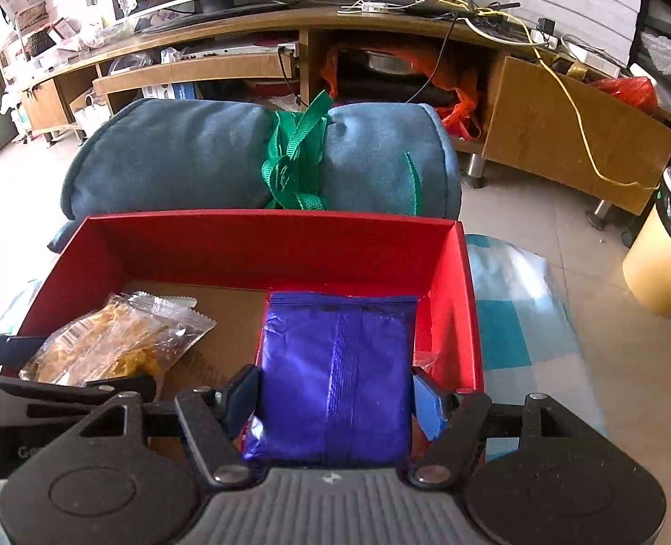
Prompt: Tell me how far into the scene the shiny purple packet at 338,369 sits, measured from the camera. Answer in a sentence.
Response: In this image, the depth of the shiny purple packet at 338,369 is roughly 12.3 centimetres.

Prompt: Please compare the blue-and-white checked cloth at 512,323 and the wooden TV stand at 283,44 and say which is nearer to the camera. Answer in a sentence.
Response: The nearer to the camera, of the blue-and-white checked cloth at 512,323 and the wooden TV stand at 283,44, is the blue-and-white checked cloth.

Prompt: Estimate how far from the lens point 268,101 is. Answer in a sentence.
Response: From the viewpoint of this photo, point 268,101 is 84.8 centimetres away.

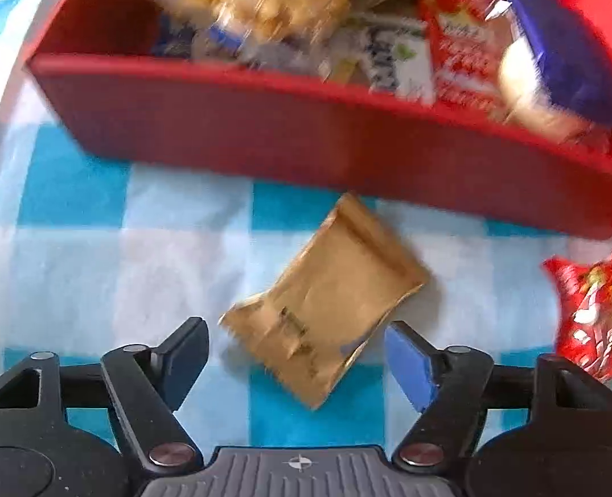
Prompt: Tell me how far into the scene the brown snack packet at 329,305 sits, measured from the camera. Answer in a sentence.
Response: In this image, the depth of the brown snack packet at 329,305 is roughly 15.3 centimetres.

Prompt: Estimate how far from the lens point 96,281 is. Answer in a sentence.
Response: From the viewpoint of this photo, point 96,281 is 16.1 centimetres away.

